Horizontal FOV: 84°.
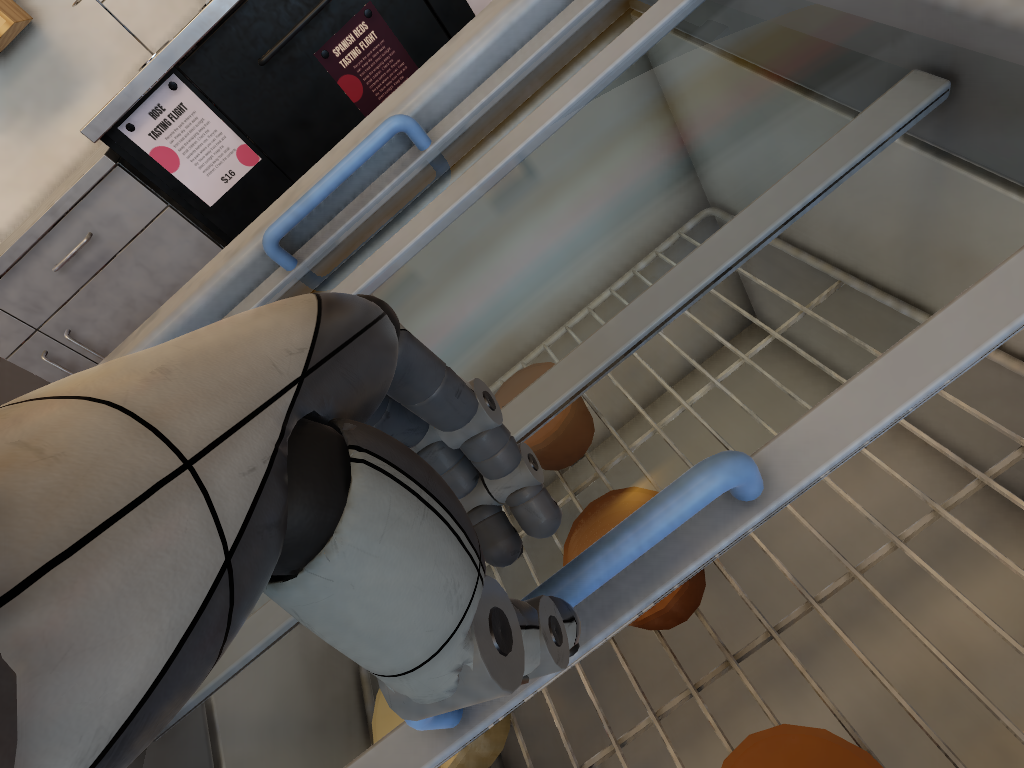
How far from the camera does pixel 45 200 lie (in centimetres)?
208.1

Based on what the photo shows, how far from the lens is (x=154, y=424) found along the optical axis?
0.07m

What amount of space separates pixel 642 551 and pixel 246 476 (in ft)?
0.46

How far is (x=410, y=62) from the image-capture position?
65.01 inches

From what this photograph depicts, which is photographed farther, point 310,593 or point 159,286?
point 159,286

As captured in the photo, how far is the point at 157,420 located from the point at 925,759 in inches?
22.24

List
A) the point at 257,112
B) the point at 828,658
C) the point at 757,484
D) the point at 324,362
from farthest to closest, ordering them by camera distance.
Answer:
the point at 257,112
the point at 828,658
the point at 757,484
the point at 324,362

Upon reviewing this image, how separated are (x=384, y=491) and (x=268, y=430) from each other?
1.9 cm

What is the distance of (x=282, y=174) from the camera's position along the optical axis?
170.6cm

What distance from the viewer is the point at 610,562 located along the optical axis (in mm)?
181

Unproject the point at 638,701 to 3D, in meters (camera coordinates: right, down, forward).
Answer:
(0.122, 0.305, 0.548)

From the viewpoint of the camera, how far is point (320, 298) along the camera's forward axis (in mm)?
118

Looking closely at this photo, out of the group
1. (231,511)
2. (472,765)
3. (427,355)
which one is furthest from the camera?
(472,765)

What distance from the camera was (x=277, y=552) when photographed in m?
0.07

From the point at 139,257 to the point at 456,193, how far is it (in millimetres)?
1786

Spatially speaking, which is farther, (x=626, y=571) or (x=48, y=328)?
(x=48, y=328)

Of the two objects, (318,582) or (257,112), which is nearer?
(318,582)

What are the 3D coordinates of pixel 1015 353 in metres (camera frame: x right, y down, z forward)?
(0.313, -0.019, 0.353)

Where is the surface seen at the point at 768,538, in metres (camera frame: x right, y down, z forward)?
(0.255, 0.153, 0.565)

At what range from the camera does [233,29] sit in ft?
4.82

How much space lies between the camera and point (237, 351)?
0.277ft

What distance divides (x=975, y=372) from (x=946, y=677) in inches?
9.32

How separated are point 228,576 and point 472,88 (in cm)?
45.7
